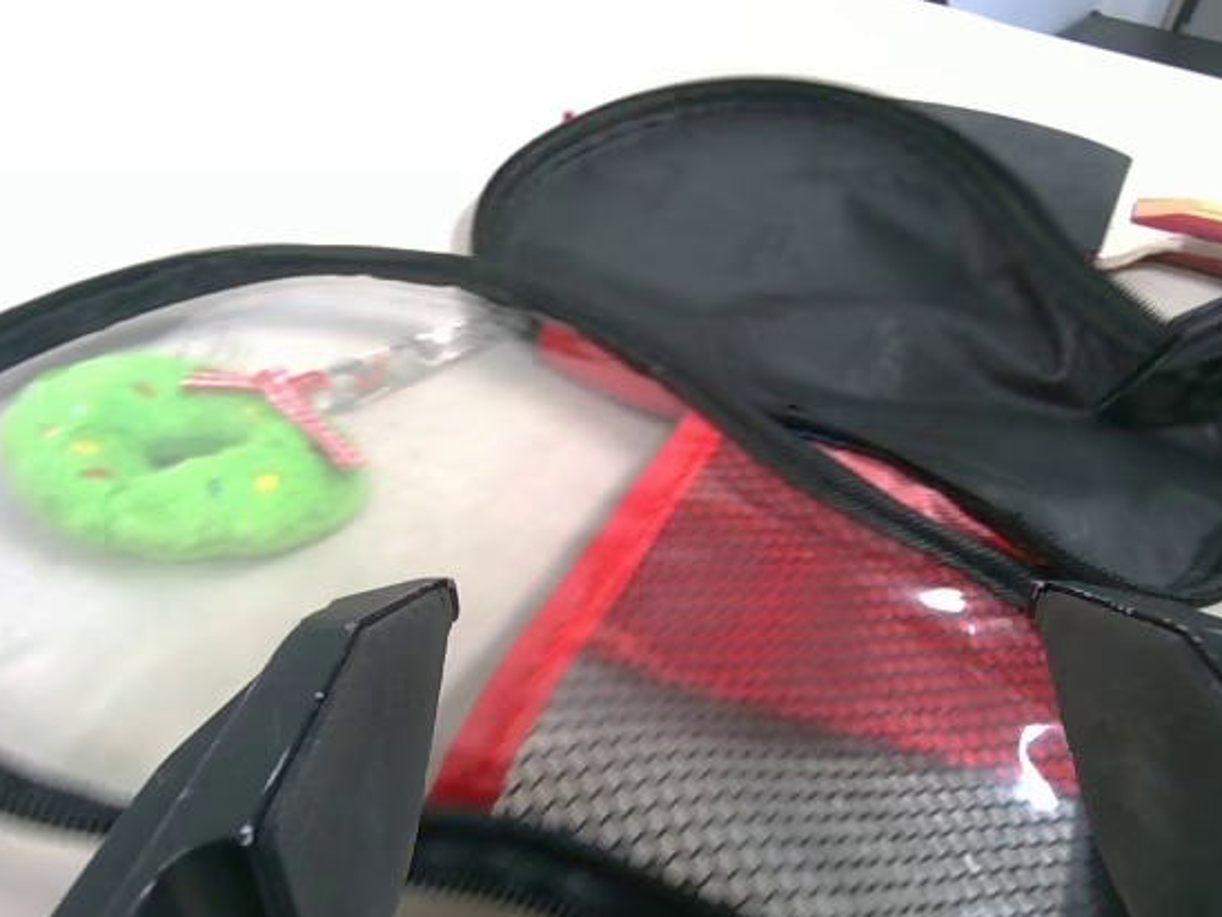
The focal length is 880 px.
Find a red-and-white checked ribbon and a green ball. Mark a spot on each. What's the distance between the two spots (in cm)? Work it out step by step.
Red-and-white checked ribbon: at (286, 390), depth: about 21.0 cm
Green ball: at (152, 468), depth: about 17.9 cm
Offset across the image: about 2.5 cm
Depth offset = 21.0 - 17.9 = 3.1 cm
Distance = sqrt(offset across the image^2 + depth offset^2) = sqrt(2.5^2 + 3.1^2) = 4.0 cm
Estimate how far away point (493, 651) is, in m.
0.177
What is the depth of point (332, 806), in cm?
6.7
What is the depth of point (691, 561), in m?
0.188
